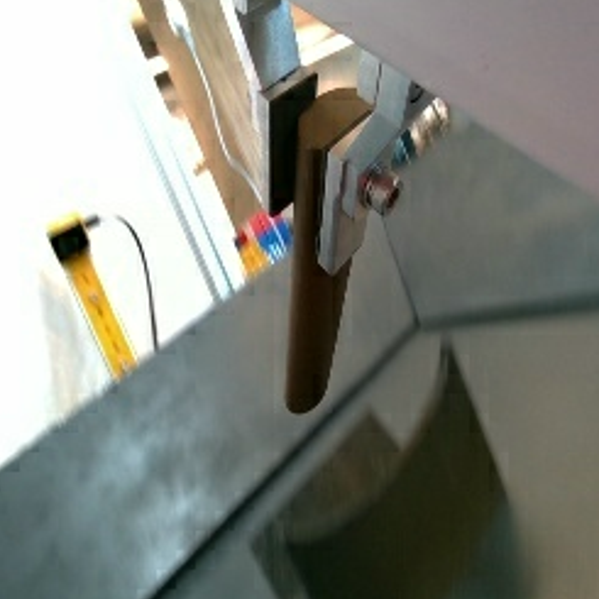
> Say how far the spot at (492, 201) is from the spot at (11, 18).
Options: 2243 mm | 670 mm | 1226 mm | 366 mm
670 mm
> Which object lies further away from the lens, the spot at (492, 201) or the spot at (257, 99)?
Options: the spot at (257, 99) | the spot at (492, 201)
the spot at (492, 201)
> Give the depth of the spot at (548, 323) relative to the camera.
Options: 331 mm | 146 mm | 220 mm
331 mm
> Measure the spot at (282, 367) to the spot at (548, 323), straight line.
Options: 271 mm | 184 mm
271 mm
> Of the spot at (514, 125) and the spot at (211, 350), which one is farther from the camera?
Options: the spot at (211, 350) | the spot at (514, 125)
the spot at (211, 350)
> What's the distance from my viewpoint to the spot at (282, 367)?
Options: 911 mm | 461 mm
461 mm
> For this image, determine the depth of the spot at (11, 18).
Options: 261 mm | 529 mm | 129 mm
529 mm
